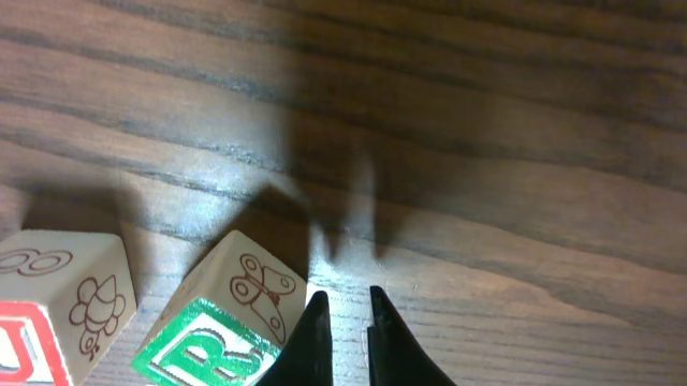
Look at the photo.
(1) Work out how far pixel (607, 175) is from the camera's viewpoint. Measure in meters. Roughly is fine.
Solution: 0.10 meters.
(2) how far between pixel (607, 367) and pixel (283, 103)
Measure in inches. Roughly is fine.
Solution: 6 inches.
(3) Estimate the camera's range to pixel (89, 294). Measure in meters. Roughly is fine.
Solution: 0.09 meters.
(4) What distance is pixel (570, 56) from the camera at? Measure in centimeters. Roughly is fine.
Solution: 8 centimeters.
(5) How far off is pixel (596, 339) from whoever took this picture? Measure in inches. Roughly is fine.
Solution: 5 inches.
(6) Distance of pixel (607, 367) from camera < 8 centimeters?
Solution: No.
